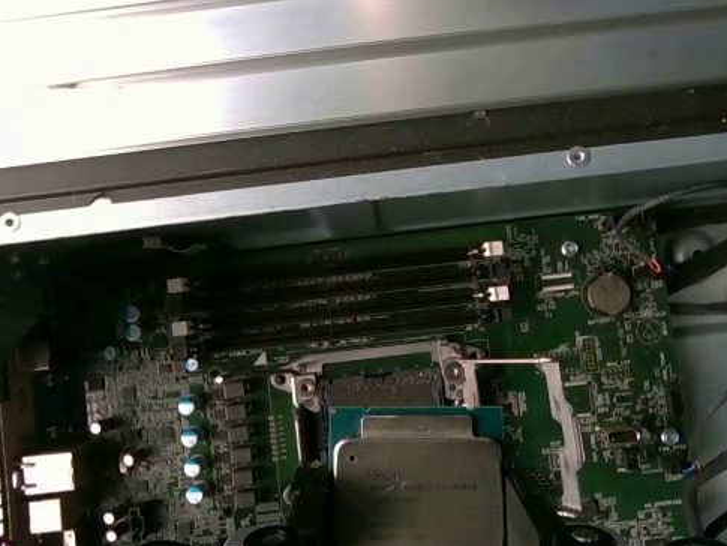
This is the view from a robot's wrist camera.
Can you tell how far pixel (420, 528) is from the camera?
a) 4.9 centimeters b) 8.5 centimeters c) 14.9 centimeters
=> c
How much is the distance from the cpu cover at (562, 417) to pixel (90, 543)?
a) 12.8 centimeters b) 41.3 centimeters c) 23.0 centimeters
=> c
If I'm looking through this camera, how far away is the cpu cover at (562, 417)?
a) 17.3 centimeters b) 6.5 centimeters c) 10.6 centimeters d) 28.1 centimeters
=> d
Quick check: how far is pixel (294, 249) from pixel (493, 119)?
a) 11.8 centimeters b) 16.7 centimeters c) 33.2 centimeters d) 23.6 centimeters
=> b
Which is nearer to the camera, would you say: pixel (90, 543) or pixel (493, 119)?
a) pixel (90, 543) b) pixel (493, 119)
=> b
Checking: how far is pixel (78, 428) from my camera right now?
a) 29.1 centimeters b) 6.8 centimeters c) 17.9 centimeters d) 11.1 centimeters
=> a
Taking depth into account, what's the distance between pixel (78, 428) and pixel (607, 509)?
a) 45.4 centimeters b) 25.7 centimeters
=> b
